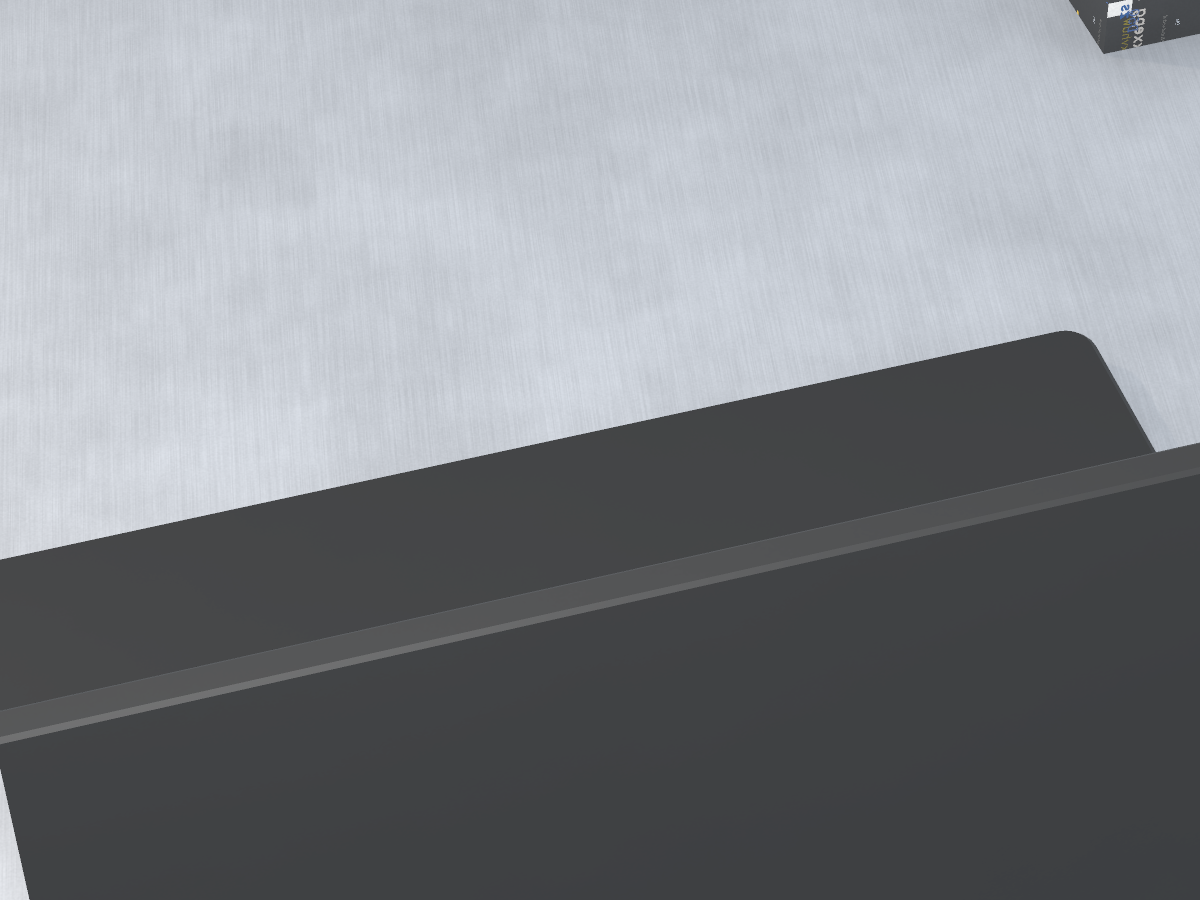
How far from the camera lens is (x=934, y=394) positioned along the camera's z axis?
1044mm

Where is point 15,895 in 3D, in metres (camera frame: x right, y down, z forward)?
(-0.156, 0.119, 0.934)

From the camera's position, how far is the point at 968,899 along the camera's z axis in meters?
0.83

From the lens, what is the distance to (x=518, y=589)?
3.255 ft

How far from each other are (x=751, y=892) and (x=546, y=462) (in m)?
0.25

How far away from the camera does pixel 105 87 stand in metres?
1.17

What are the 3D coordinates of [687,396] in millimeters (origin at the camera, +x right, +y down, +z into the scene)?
(27, -16, 1063)

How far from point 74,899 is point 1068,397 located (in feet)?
1.36

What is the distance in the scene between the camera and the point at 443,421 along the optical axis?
105.8cm

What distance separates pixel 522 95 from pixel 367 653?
19.50 inches

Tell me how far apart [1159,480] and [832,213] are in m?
0.40

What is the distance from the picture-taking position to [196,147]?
115.1 centimetres

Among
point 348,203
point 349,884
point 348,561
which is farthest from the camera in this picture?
point 348,203

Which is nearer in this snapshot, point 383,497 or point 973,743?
point 973,743

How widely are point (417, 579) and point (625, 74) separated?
24.8 centimetres

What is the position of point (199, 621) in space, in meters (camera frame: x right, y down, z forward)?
(-0.113, 0.048, 0.986)

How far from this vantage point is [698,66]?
3.856 feet

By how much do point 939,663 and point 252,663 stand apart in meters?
0.15

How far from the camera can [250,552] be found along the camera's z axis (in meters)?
1.00

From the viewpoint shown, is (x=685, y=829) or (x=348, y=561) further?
(x=348, y=561)

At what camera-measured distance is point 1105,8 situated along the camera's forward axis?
3.815 ft

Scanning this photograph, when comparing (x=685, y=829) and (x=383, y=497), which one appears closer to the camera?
(x=685, y=829)

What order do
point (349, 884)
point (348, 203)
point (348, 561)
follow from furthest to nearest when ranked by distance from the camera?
point (348, 203) > point (348, 561) > point (349, 884)
